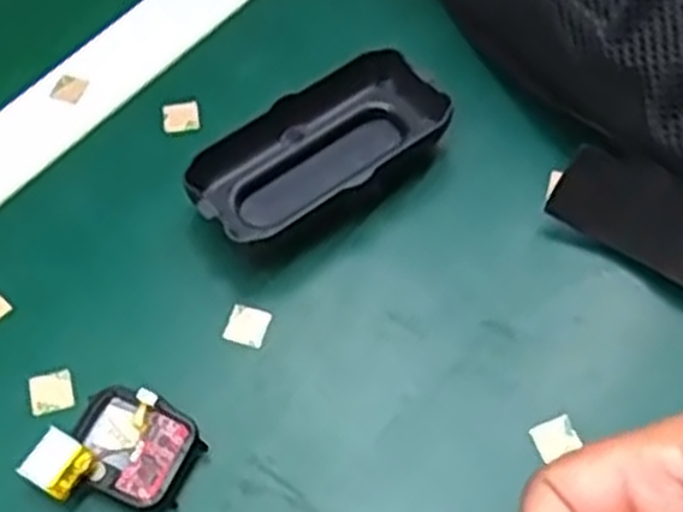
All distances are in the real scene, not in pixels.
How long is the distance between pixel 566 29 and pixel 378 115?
86 millimetres

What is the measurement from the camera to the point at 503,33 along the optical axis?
42.7 cm

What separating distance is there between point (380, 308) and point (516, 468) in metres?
0.080

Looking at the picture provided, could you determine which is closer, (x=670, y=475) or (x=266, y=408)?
(x=670, y=475)

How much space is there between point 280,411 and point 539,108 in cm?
17.4

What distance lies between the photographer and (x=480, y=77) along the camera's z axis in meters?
0.444

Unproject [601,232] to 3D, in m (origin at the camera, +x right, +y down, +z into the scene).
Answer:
(0.103, -0.009, 0.385)

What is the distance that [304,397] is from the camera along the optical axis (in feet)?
1.188

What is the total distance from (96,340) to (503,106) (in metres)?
0.204

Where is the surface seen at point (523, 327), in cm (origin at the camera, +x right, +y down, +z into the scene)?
(7.1, 2.8, 37.7)

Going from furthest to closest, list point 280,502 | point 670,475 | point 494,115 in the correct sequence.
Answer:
point 494,115 > point 280,502 > point 670,475

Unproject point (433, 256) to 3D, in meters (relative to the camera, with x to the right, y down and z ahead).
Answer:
(0.037, 0.000, 0.394)

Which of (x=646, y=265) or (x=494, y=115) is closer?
(x=646, y=265)

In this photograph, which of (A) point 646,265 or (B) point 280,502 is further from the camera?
(A) point 646,265

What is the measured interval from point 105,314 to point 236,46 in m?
0.152

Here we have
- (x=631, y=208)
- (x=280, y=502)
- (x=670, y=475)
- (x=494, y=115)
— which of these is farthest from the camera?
(x=494, y=115)

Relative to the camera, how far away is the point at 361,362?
1.213ft

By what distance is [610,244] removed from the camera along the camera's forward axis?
0.386 metres

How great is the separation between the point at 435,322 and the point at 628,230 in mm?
83

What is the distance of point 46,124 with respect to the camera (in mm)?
430

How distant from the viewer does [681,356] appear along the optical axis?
1.234 feet

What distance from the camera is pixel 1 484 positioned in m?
0.343

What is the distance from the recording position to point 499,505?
33.8cm
